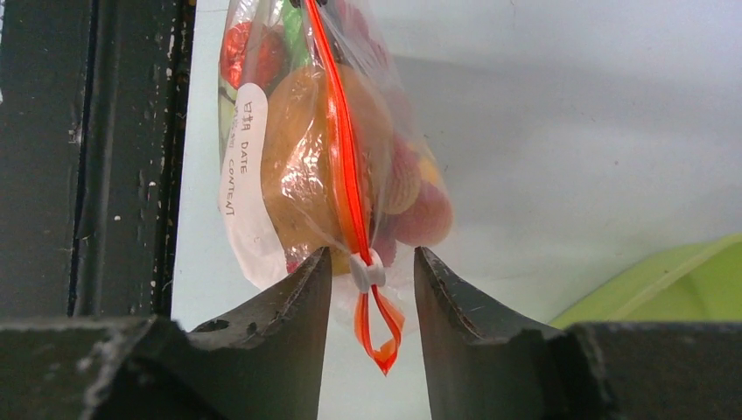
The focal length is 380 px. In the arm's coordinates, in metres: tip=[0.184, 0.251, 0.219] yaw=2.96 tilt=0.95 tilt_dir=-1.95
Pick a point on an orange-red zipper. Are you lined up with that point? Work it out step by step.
Orange-red zipper: at (346, 159)
Where the gripper would land if lowered vertically: (372, 254)
Offset right in the picture ≈ -0.013 m
Offset up in the picture ≈ 0.035 m
Picture right, in the arm's axes = (cos(yaw), sin(yaw)) = (cos(2.96), sin(2.96)) = (-0.984, 0.181)
Picture up, in the arm's axes = (-sin(yaw), cos(yaw)) = (-0.181, -0.984)
Move = offset right × picture right + offset up × picture up = -0.013 × (-0.984, 0.181) + 0.035 × (-0.181, -0.984) = (0.006, -0.037) m
New position = tip + move = (0.184, 0.251) + (0.006, -0.037) = (0.190, 0.214) m
Length of the move = √(0.006² + (-0.037)²) = 0.037 m
Lined up (within 0.02 m)? 0.037 ≥ 0.02, so no
